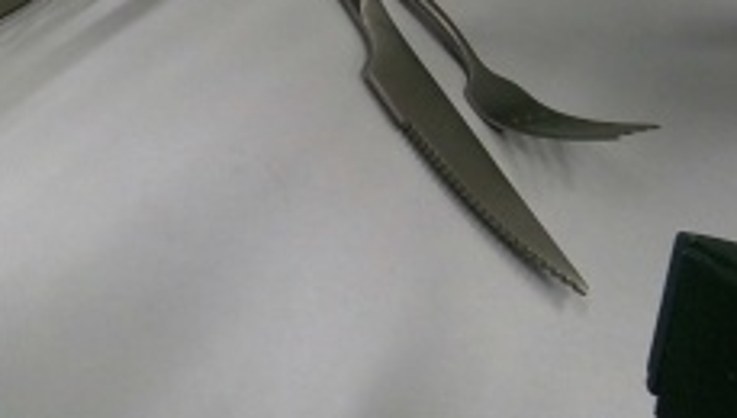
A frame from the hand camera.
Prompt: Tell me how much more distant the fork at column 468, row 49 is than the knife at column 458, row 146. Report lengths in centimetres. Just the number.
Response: 3.5

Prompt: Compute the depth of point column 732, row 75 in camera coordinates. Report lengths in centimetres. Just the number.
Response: 29.2

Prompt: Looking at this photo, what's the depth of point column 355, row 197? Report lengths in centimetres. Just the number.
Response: 19.9

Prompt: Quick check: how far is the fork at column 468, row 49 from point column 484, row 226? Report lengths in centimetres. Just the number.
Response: 7.8

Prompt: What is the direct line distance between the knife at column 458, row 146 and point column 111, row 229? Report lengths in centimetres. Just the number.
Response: 10.6

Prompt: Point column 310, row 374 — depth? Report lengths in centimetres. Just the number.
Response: 16.0

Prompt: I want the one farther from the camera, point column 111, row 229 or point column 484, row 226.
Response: point column 484, row 226

